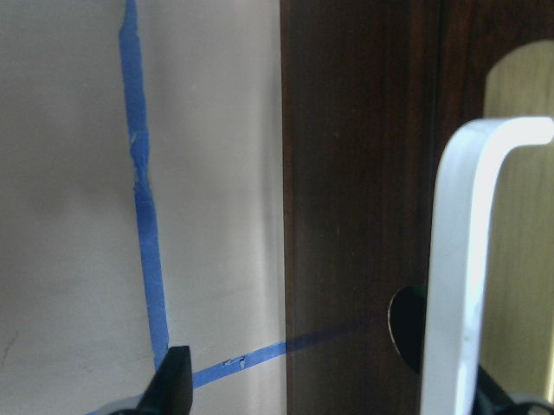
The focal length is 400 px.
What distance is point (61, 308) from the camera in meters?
0.201

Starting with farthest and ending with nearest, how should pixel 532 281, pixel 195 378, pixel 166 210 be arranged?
pixel 195 378 > pixel 166 210 > pixel 532 281

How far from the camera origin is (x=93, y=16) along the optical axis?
190mm

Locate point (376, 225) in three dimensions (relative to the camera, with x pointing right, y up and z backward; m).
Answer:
(0.042, -0.008, -0.177)

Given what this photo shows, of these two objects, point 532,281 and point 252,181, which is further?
point 252,181

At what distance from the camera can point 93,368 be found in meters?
0.213

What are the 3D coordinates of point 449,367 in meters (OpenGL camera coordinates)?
(0.049, -0.046, -0.115)

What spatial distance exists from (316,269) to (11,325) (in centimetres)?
15.5

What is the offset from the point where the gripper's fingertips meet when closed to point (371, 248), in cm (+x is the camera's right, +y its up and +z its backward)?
(2.9, 4.0, -2.1)

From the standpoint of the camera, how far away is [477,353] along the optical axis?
0.113 m

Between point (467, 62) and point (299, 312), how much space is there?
0.173 metres

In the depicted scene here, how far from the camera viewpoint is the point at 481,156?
10.3 centimetres

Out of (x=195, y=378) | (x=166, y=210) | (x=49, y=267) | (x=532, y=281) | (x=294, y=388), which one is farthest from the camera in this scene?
(x=294, y=388)

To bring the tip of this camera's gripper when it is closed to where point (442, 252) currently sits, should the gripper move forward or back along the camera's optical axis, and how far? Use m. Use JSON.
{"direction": "back", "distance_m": 0.046}

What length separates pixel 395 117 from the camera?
16.2 centimetres

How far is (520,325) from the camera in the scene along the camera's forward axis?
122mm

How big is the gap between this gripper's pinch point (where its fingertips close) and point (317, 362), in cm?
8.5

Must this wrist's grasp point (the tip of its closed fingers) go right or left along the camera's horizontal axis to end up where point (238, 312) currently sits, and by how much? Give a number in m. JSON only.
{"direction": "left", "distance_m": 0.039}

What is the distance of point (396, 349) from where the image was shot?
0.563 ft

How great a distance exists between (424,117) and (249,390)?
0.691 ft

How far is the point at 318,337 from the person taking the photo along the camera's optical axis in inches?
9.20

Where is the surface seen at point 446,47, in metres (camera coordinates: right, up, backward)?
(0.058, 0.055, -0.139)

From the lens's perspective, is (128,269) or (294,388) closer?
(128,269)

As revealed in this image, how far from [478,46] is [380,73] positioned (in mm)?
43

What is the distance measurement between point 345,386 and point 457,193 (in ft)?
0.474

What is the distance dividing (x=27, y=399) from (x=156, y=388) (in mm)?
130

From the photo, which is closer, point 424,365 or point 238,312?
point 424,365
